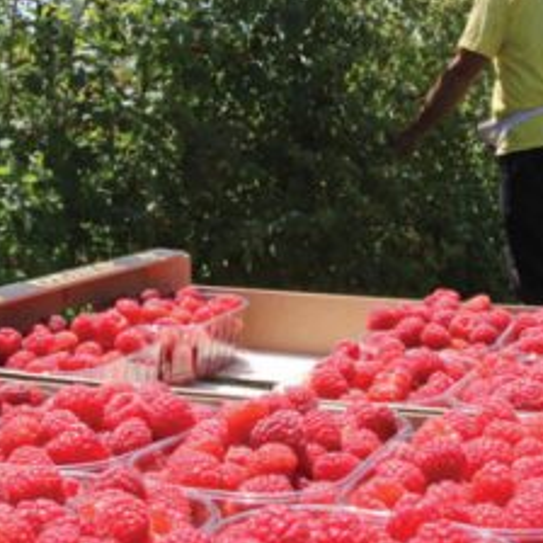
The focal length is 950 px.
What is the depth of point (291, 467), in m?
0.370
